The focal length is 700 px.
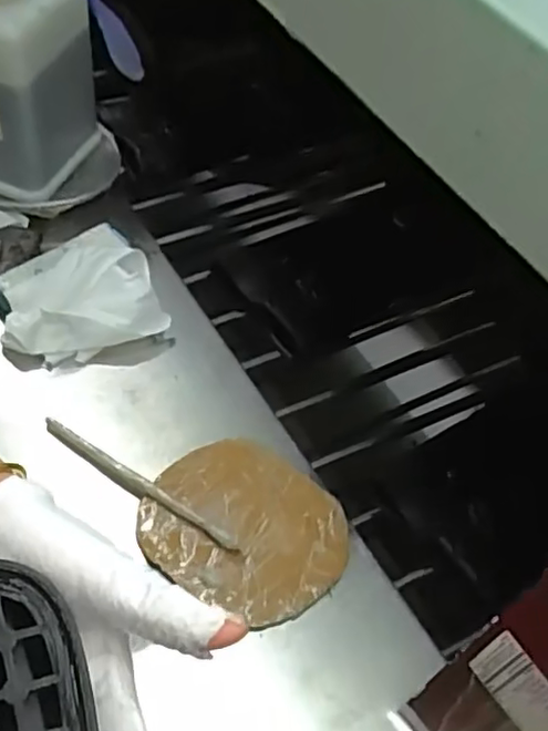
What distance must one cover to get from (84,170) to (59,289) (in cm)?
18.9

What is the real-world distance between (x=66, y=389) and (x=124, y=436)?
7.4 cm

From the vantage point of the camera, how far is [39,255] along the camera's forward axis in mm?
663

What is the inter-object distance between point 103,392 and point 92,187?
0.818 ft

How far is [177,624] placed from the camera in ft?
0.721

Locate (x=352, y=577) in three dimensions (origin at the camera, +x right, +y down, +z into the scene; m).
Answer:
(0.059, 0.166, 0.528)

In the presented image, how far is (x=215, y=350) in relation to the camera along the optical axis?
0.664 m

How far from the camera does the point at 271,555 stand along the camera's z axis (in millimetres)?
514

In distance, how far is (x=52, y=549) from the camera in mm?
229

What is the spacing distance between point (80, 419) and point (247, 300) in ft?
0.750

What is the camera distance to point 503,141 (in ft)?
1.265

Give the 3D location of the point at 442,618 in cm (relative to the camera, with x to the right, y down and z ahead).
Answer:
(13.6, 21.0, 56.3)

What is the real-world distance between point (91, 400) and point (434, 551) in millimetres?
315

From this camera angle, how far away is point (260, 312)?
735mm

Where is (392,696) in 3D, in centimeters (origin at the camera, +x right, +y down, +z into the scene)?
(8.4, 23.8, 47.8)

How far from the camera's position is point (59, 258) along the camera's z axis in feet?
2.173

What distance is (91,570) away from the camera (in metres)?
0.223

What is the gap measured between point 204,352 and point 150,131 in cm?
29.8
